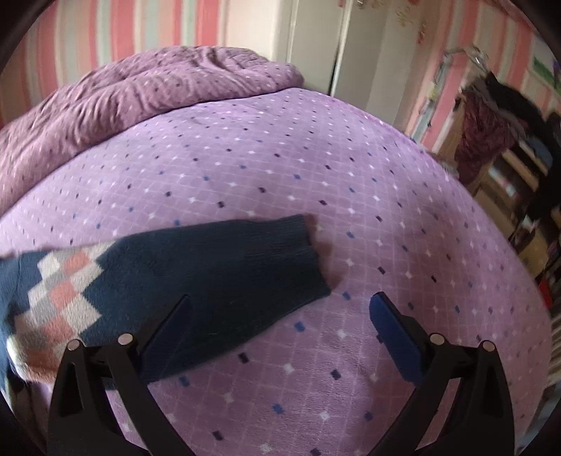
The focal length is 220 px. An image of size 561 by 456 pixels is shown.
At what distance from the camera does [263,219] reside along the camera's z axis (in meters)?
0.224

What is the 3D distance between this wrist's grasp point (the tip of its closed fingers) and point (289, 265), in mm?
59

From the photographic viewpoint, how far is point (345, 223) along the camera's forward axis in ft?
0.758

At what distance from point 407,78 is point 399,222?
1767 millimetres

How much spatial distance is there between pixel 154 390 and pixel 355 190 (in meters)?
0.306

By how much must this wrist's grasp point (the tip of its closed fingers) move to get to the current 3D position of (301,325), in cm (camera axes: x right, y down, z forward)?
(1.5, 3.9, 3.2)

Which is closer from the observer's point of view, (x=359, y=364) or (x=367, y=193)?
(x=359, y=364)

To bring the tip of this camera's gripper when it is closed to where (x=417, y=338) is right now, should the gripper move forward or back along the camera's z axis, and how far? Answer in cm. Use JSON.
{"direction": "back", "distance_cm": 6.0}

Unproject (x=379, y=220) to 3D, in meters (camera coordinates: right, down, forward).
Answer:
(0.117, -0.013, 0.240)

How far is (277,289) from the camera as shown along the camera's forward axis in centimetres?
17.4

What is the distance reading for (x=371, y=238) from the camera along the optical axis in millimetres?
222

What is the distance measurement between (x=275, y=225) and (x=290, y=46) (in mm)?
958

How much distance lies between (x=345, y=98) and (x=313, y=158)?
3.554ft

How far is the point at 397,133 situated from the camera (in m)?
0.400

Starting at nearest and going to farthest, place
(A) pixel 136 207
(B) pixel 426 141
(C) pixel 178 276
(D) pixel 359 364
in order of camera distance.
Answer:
1. (D) pixel 359 364
2. (C) pixel 178 276
3. (A) pixel 136 207
4. (B) pixel 426 141

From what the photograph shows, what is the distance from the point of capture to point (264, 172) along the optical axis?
273 mm

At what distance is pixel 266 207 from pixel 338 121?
309 millimetres

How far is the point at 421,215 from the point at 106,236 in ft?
1.329

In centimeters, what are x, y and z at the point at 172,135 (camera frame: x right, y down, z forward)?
(-19.9, -17.6, 33.5)

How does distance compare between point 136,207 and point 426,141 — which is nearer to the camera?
point 136,207

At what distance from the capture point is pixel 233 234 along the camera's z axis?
20.3 centimetres

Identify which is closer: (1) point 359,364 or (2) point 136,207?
(1) point 359,364

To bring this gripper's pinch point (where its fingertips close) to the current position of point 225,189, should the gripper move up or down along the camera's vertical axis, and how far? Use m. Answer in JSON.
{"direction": "up", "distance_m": 0.086}

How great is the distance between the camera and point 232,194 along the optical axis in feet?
0.798

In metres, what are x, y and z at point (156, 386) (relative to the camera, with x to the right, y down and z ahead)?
(-0.096, 0.120, 0.114)

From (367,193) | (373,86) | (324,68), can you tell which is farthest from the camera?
(373,86)

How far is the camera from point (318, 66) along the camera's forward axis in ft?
2.779
